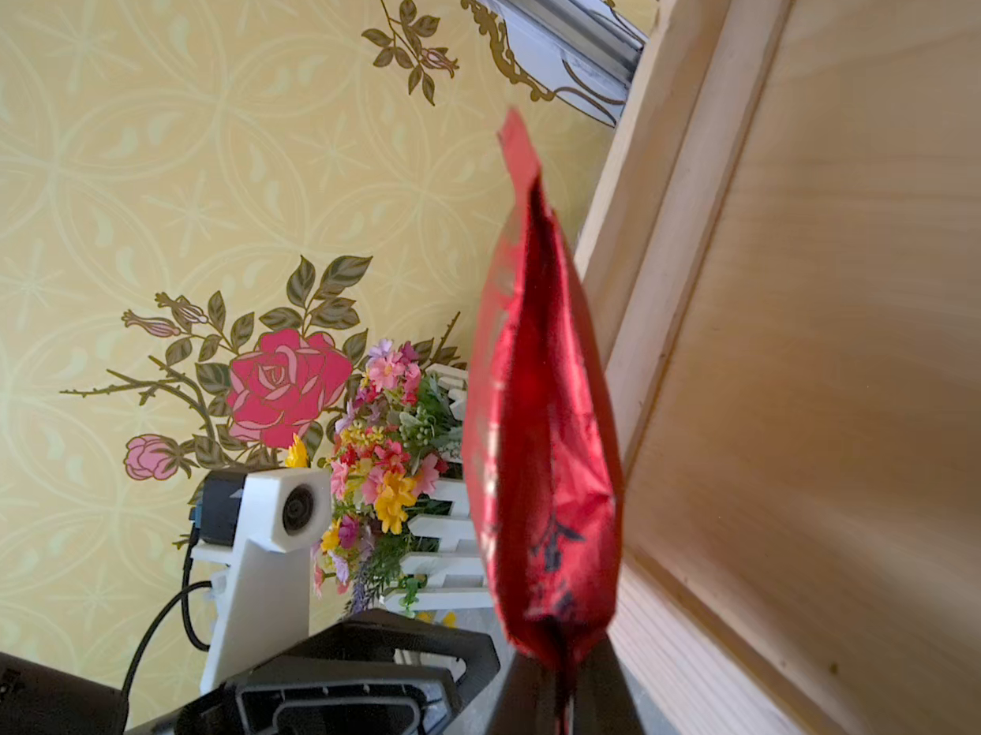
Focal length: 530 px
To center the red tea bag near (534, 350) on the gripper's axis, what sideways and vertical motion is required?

Left 0.003 m and up 0.052 m.

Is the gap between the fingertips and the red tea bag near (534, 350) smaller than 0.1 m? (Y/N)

Y.

